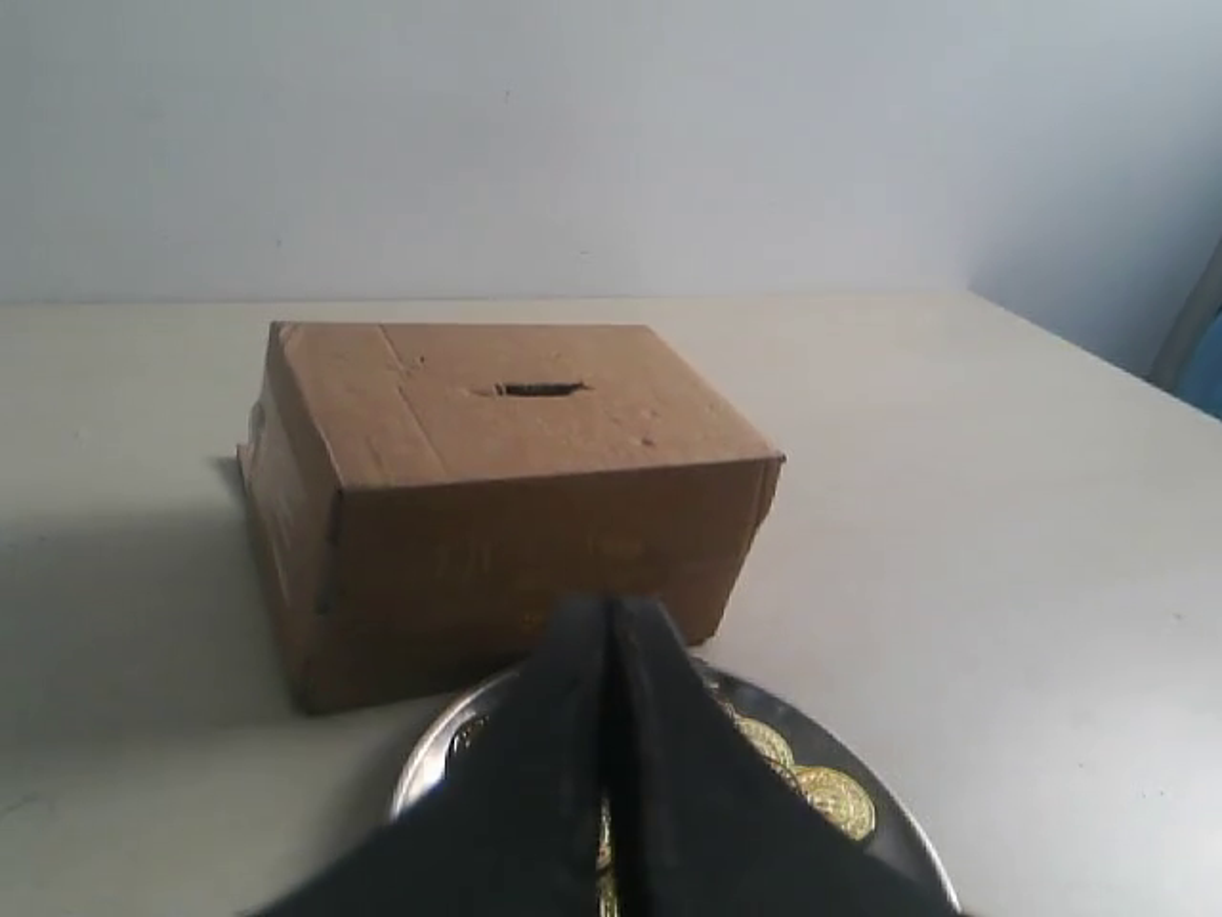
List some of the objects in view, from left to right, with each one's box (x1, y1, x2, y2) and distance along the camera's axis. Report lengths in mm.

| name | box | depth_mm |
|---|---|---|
| brown cardboard box | [239, 323, 783, 713] | 326 |
| round metal tray | [390, 663, 959, 907] | 361 |
| blue plastic object | [1174, 315, 1222, 418] | 1294 |

